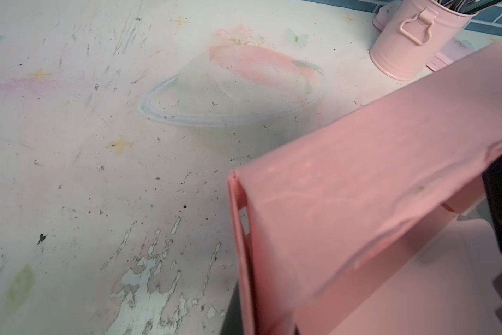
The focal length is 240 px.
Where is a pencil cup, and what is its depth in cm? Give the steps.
Position in the image: (424, 24)
Endpoints: (391, 18), (439, 50)
Apparent size = √((439 - 391)² + (50 - 18)²) = 58 px
Physical size ≈ 8.6 cm
Depth = focal length × physical size / apparent size = 240 × 8.6 / 58 = 35.6 cm
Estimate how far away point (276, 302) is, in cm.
6.5
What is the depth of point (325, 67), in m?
0.395
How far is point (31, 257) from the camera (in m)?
0.201
